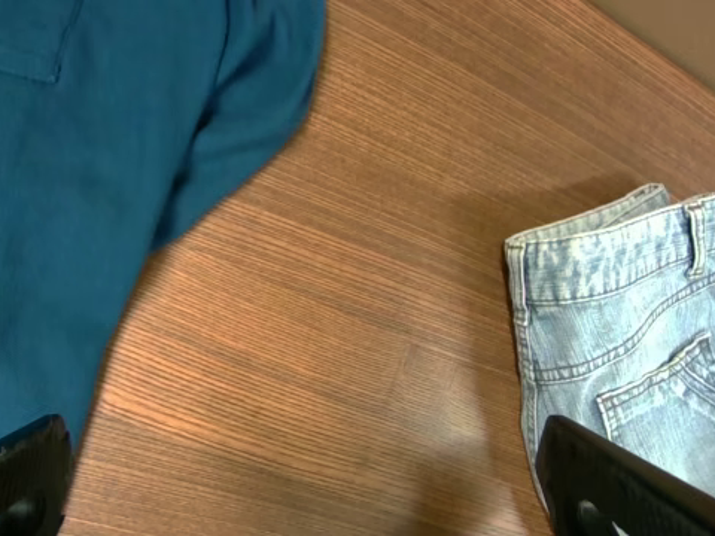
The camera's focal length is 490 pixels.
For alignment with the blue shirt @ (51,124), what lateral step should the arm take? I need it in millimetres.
Approximately 119 mm left.
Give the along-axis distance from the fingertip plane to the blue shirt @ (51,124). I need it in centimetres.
Still 15.9 cm.
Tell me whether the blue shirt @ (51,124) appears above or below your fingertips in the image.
The blue shirt @ (51,124) appears above the fingertips in the image.
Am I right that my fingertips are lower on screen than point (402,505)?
No.
